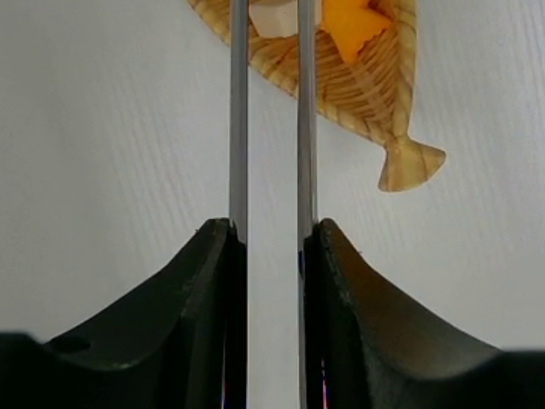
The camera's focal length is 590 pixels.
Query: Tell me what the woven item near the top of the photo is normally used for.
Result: It is a basket, normally used for holding or serving small items.
Query: How far does the camera sit from the fish-shaped woven basket @ (x=369, y=82), in cm? Format: JSON
Result: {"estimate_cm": 27.2}
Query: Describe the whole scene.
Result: A gripper with two long metal fingers and a dark body reaches over a pale surface. At the top of the photo, partly cut off, is a tan woven basket with a fish-like tail, holding an orange object and a cream-colored one. The rest of the surface in view looks empty.
Query: How far is point (x=126, y=287) from me, looking through this camera, in cm? Format: JSON
Result: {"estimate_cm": 35.1}
Query: Tell me the distance from the camera to point (x=544, y=236). In cm, please. Format: JSON
Result: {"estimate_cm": 31.8}
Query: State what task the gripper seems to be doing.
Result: It seems to be reaching over a basket, either to pick up or to put down one of the small objects in it.
Query: what is distance between the fish-shaped woven basket @ (x=369, y=82) and point (x=544, y=236)
In cm, please. Format: JSON
Result: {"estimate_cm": 13.3}
